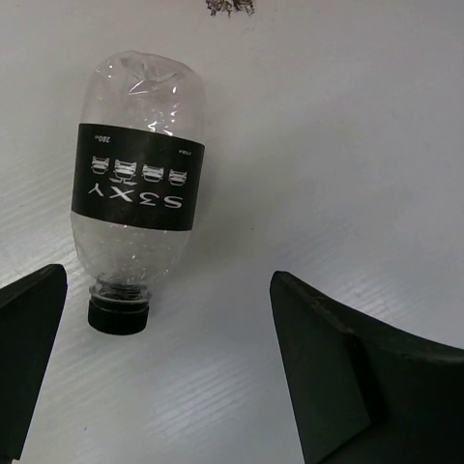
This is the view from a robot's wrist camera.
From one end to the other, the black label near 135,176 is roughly 5.8 centimeters.
